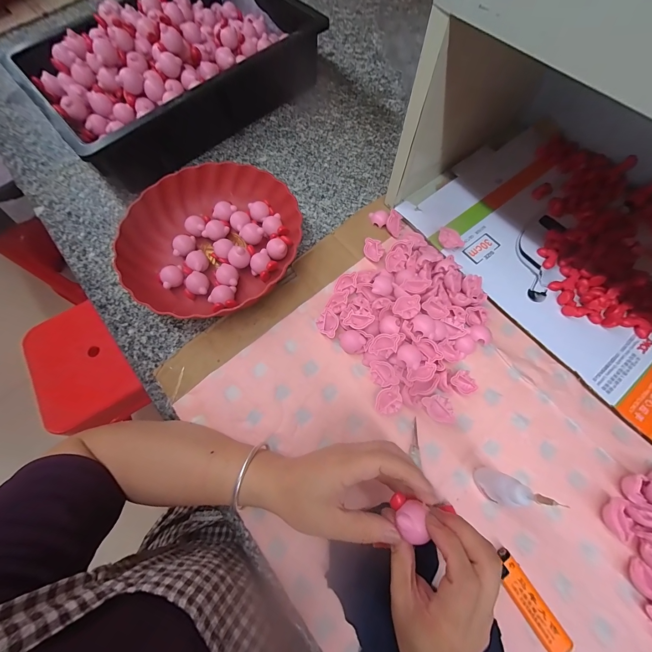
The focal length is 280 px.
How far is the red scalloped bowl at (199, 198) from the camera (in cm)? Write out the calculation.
Opposite edges: (114, 239), (301, 239)
Physical size ≈ 26.4 cm
Size in pixels = 301 - 114 = 187 px
Depth = focal length × physical size / size in pixels = 280 × 26.4 / 187 = 39.5 cm
